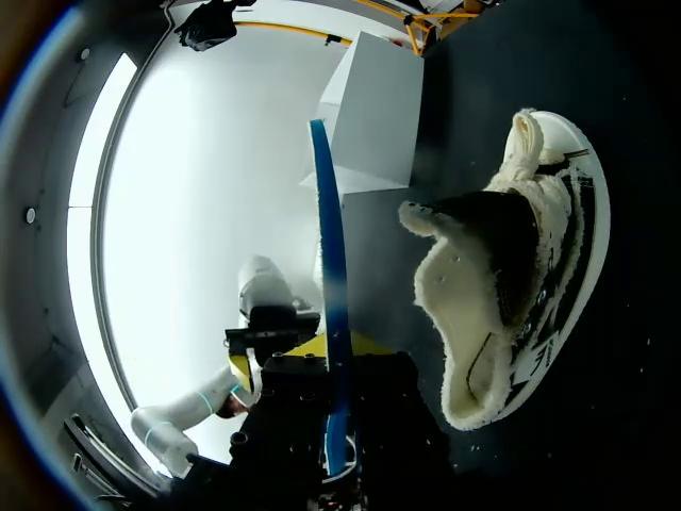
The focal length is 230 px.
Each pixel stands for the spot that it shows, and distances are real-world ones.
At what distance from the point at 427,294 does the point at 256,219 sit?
133.8 centimetres

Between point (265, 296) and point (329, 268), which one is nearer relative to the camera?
point (329, 268)

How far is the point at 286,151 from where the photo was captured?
4.305ft

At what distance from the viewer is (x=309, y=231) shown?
1.461 m

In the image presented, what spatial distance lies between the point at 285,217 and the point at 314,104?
2.685ft

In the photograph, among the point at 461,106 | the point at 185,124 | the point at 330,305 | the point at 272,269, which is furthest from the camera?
the point at 185,124

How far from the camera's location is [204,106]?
1.034 m

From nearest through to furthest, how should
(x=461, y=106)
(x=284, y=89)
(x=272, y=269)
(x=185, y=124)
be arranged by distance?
(x=461, y=106) → (x=272, y=269) → (x=185, y=124) → (x=284, y=89)

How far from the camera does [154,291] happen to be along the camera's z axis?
109.1cm

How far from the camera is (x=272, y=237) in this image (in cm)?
137.6

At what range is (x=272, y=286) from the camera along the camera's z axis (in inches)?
13.93

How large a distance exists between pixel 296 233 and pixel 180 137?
3.430ft

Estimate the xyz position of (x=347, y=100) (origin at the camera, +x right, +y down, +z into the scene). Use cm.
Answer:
(0.7, -23.3, 28.8)

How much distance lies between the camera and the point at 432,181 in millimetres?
289

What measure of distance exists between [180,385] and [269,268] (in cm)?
173.3

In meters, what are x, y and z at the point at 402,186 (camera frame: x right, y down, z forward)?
(0.102, -0.112, 0.360)

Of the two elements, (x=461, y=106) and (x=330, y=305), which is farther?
(x=461, y=106)

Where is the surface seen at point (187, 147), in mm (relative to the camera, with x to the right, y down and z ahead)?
(-978, -667, 1057)

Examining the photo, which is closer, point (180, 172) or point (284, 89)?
point (180, 172)

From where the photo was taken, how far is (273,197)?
4.397 feet

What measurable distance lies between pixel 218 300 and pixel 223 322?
0.163 meters

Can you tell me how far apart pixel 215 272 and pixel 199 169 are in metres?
0.657

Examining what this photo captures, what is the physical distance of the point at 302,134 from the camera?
132.7 cm
